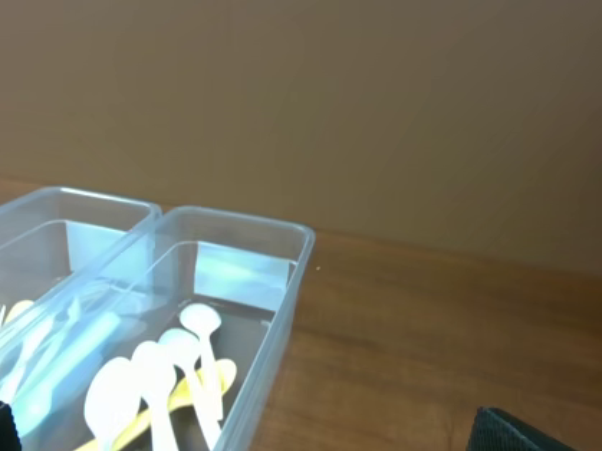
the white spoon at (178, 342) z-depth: 15.2 in
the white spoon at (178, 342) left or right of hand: left
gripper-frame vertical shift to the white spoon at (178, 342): 6.1 in down
